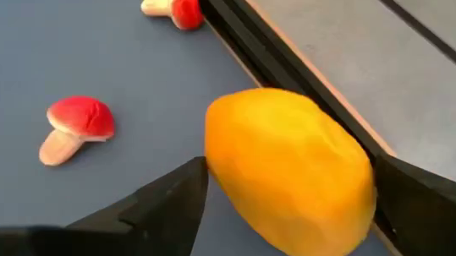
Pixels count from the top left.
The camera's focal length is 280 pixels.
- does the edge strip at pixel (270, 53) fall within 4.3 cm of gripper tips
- No
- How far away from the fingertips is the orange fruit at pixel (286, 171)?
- 2.2 cm
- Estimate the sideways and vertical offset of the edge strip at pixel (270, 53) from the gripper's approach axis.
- 0.5 cm left and 3.8 cm up
